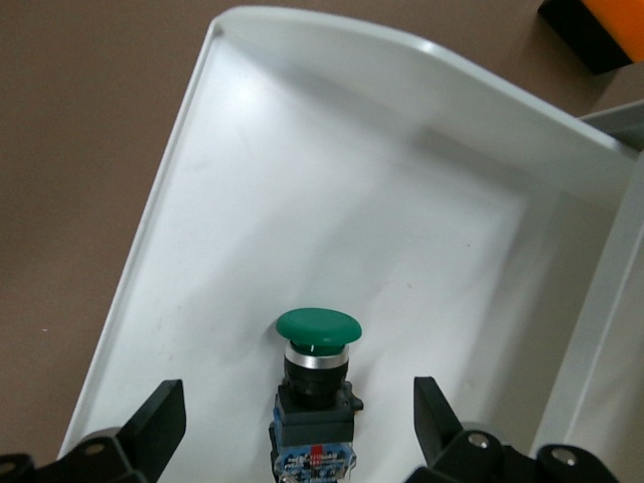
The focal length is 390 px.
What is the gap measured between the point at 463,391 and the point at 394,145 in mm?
144

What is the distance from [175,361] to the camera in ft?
0.600

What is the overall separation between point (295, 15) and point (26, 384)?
268 mm

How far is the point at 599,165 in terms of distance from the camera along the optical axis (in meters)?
0.179

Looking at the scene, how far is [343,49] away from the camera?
0.157 m

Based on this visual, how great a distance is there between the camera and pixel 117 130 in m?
0.241

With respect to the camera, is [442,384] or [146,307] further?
[442,384]

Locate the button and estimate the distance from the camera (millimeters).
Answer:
(315, 387), 169 millimeters

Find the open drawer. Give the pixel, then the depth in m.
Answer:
[252, 200], 0.185 m

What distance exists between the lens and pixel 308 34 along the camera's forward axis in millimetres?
154

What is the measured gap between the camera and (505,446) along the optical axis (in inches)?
4.03

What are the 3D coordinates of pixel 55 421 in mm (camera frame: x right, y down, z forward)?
(-173, 115, 249)

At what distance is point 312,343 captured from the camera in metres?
0.163

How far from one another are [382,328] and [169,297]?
0.355 ft

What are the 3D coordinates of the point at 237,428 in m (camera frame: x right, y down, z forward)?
(-0.043, 0.093, 0.194)

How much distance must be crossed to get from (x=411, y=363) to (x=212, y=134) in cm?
15.6

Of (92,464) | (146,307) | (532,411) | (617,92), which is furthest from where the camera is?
(617,92)

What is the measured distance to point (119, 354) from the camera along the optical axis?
0.577ft

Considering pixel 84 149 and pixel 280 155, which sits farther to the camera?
pixel 84 149
